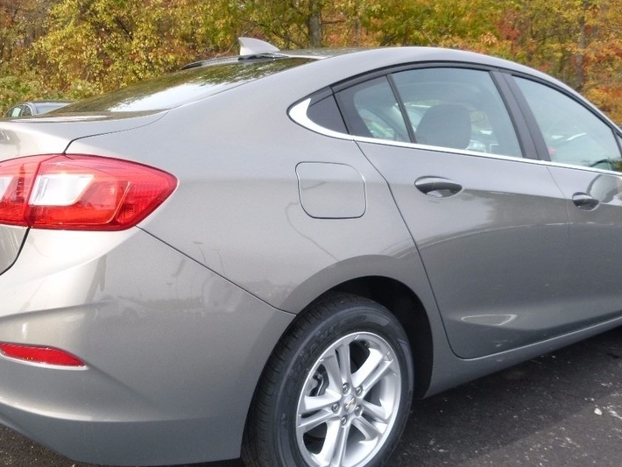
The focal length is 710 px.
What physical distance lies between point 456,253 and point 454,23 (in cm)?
1533

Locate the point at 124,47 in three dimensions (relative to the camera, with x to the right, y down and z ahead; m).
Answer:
(-4.62, -4.60, 17.55)

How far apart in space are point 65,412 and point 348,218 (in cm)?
105

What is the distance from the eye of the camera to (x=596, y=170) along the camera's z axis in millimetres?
3580

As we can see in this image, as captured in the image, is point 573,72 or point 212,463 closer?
point 212,463

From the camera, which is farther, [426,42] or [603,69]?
[603,69]

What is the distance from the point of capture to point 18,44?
20.8 meters

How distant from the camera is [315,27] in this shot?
1397 centimetres

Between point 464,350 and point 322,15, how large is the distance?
525 inches

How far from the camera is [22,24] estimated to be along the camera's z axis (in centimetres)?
2051

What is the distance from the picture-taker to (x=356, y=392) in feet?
8.08

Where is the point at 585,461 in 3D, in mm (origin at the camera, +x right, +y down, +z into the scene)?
(1109, 921, 2846)

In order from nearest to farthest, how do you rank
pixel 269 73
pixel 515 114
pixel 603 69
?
pixel 269 73 < pixel 515 114 < pixel 603 69

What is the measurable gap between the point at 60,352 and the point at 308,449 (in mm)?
1016

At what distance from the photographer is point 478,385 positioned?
11.9 feet

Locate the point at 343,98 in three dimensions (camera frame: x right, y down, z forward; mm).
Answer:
(118, -488, 2577)

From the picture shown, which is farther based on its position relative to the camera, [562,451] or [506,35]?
[506,35]

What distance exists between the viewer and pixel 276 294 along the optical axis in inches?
83.4

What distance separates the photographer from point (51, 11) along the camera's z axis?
1810cm

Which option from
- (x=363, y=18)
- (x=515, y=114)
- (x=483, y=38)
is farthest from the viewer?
(x=483, y=38)

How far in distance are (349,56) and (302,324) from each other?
1.11 m

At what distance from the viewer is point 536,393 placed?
11.6ft

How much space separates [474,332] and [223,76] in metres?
1.41
